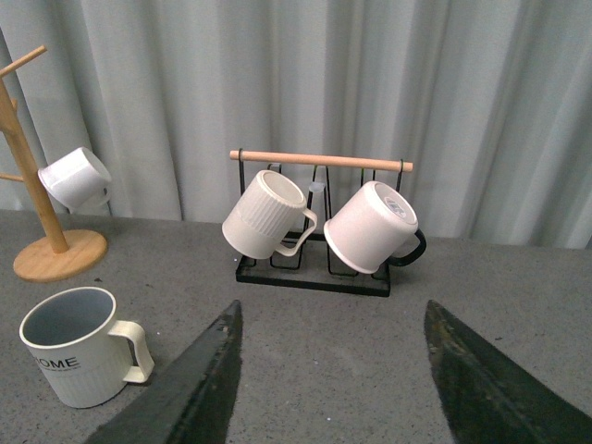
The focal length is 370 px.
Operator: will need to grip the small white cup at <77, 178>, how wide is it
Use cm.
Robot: 8.3 cm
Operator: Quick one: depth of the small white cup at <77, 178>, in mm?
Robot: 514 mm
